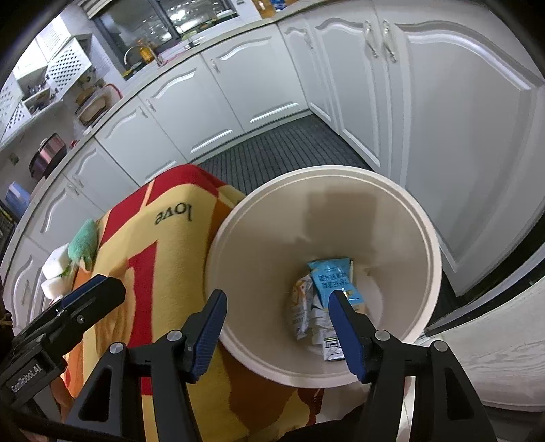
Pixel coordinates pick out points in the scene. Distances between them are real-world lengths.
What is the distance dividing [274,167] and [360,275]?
32.15 inches

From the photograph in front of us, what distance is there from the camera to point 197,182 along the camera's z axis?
27.4cm

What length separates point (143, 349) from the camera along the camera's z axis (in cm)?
6.6

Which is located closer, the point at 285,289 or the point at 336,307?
the point at 336,307

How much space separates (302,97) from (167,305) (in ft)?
4.73

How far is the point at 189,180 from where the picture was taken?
0.27 m

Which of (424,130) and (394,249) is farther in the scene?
(424,130)

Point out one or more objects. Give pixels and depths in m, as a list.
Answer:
- white round bin (422,238): 0.183 m
- dark ribbed mat (279,149): 1.136 m

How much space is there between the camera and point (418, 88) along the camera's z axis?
271 millimetres

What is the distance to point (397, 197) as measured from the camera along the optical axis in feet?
0.71

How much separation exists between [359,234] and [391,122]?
392 mm

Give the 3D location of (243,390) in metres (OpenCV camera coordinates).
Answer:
(-0.034, 0.164, 0.186)

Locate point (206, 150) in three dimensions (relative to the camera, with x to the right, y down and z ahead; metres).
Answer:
(-0.478, -0.640, 1.328)

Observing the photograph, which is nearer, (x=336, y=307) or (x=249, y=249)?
(x=336, y=307)

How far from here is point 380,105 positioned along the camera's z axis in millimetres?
458

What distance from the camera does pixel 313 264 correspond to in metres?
0.43

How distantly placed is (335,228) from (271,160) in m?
0.87

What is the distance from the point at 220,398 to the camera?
152mm
